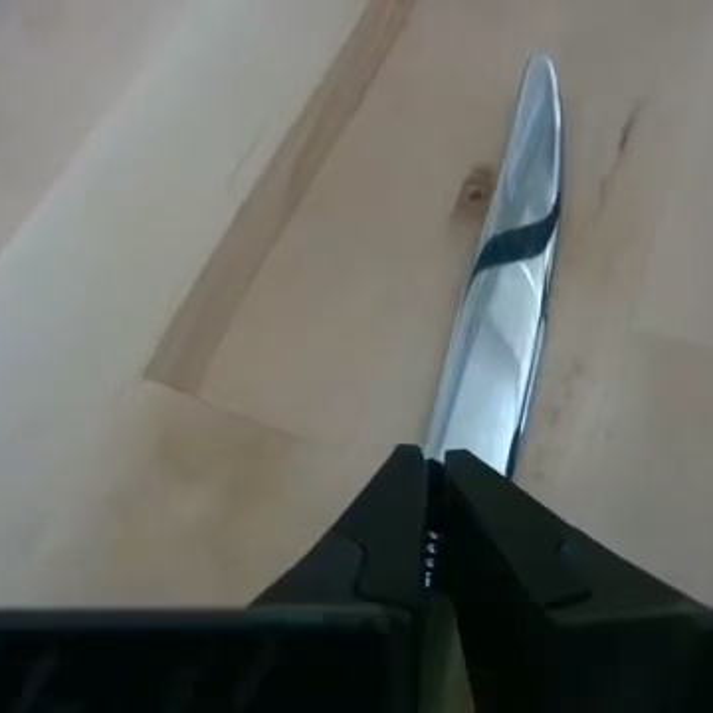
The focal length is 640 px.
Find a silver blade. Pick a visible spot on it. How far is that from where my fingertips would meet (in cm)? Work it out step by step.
Where the fingertips would meet: pixel (435, 475), depth: about 11.0 cm
Silver blade: pixel (500, 327), depth: about 10.9 cm
Ahead = object depth - fingertip depth = 10.9 - 11.0 = -0.1 cm
Right of the fingertips: about 1.1 cm
Down from the fingertips: about -2.5 cm
Total distance = sqrt(ahead^2 + right^2 + down^2) = sqrt((-0.1)^2 + 1.1^2 + (-2.5)^2) = 2.7 cm
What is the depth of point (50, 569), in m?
0.098
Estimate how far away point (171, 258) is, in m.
0.118
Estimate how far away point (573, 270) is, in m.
0.116
